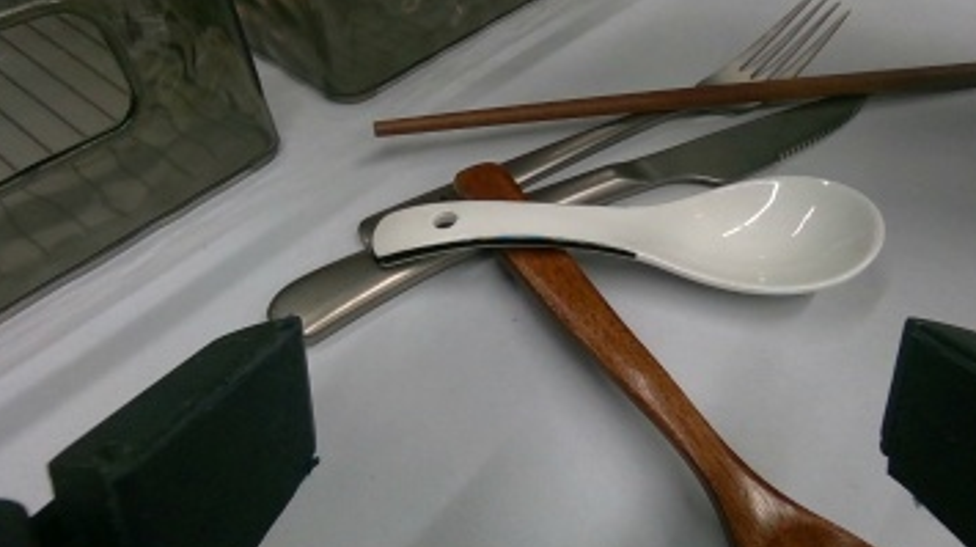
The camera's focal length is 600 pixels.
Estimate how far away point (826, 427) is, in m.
0.144
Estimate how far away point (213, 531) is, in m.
0.067
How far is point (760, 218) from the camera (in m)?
0.169
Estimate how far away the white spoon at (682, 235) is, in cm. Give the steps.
Physical size ≈ 13.3 cm
Opposite edges: (375, 235), (883, 235)
Apparent size = 883 - 375 = 508 px
Distance = focal length * physical size / apparent size = 600 * 13.3 / 508 = 15.7 cm
